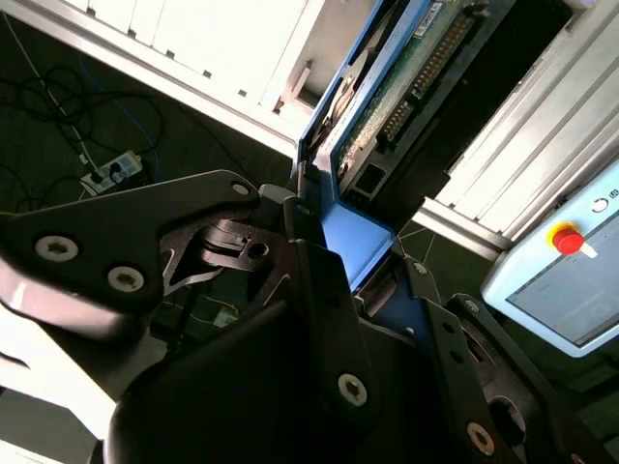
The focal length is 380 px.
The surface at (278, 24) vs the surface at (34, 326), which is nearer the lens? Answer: Of the surface at (278, 24) and the surface at (34, 326), the shallower in depth is the surface at (34, 326).
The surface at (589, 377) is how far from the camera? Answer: The distance between the lens and the surface at (589, 377) is 1845 millimetres.
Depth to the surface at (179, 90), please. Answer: Seen from the camera, the surface at (179, 90) lies at a depth of 398 millimetres.
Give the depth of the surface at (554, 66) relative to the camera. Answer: The estimated depth of the surface at (554, 66) from the camera is 381 millimetres.
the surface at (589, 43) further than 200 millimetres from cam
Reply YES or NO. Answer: YES
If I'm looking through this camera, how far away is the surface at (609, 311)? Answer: From the viewpoint of this photo, the surface at (609, 311) is 505 millimetres away.
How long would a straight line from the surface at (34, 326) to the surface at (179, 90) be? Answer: The distance separating the surface at (34, 326) and the surface at (179, 90) is roughly 382 millimetres.
